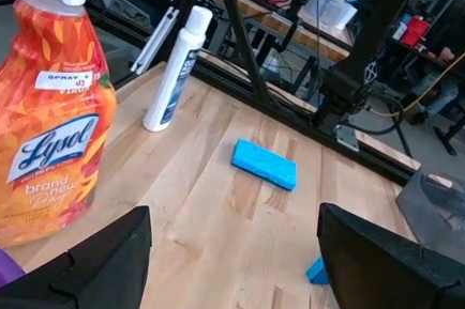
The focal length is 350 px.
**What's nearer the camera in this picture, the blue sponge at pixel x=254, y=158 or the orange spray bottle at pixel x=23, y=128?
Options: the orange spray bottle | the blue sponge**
the orange spray bottle

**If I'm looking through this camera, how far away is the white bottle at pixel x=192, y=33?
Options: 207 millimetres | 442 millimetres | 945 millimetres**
442 millimetres

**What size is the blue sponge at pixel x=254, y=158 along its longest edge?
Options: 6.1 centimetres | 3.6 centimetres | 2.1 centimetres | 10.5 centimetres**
10.5 centimetres

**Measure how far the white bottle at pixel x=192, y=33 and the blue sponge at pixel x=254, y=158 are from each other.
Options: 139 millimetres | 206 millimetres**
206 millimetres

